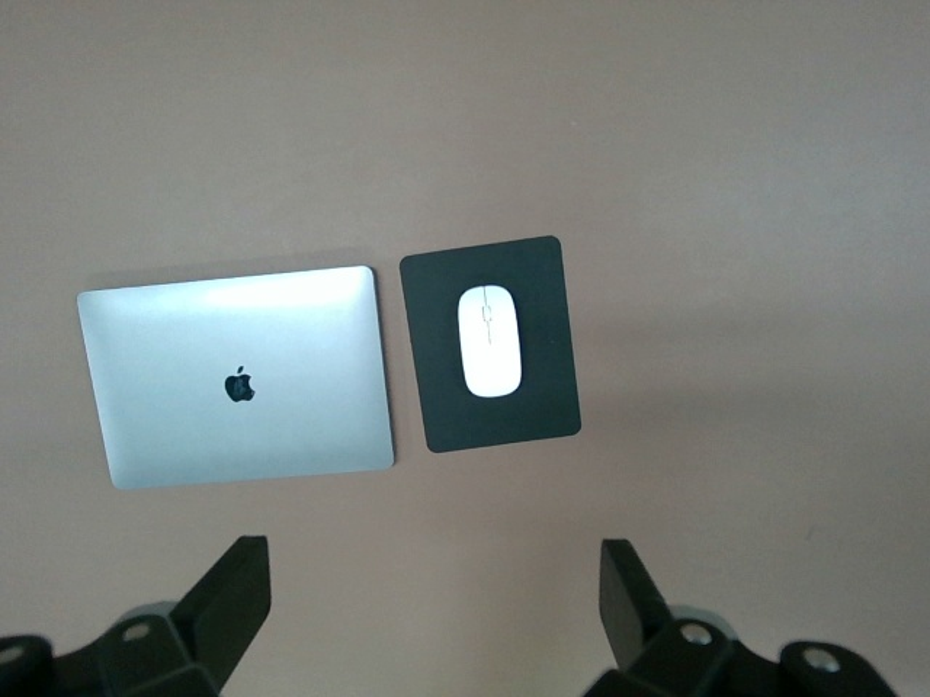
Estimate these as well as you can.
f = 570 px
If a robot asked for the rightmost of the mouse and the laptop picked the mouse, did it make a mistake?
no
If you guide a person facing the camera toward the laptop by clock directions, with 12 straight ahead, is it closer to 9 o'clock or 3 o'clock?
3 o'clock
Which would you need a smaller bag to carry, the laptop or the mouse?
the mouse
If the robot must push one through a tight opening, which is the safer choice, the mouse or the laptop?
the mouse
